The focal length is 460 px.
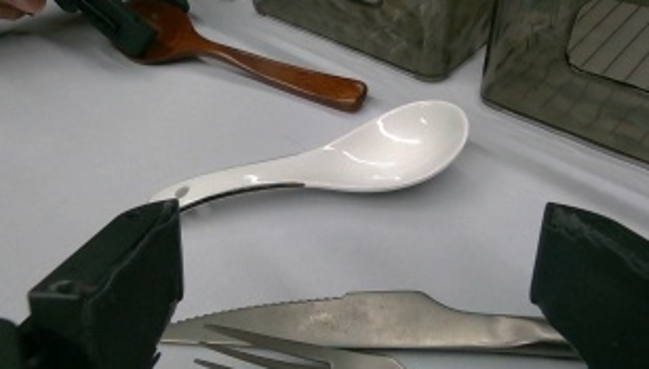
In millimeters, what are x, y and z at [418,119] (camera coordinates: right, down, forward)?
(38, -27, 189)

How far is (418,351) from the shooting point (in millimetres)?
139

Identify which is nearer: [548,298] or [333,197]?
[548,298]

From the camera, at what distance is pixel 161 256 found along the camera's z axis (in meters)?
0.08

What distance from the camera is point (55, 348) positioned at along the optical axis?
60 millimetres

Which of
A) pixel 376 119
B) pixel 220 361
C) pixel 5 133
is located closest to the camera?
pixel 220 361

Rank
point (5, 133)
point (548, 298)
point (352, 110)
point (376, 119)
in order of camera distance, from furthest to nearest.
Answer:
point (5, 133) → point (352, 110) → point (376, 119) → point (548, 298)

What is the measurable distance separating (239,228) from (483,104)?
128 millimetres

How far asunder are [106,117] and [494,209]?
0.653ft

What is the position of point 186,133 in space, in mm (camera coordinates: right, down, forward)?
(-68, -25, 225)

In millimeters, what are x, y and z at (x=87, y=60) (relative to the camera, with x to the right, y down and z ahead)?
(-152, -80, 290)

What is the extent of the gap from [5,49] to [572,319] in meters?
0.37

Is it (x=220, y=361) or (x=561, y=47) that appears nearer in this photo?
(x=220, y=361)

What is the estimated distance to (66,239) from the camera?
0.18 m

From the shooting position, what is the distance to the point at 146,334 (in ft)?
0.24

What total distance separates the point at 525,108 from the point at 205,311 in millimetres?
158

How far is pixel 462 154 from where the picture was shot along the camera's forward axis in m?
0.20

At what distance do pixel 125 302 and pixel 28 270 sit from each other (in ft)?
0.46

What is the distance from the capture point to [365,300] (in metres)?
0.15

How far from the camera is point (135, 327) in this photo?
70mm

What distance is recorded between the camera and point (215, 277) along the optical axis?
165 millimetres

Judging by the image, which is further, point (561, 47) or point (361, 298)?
point (561, 47)
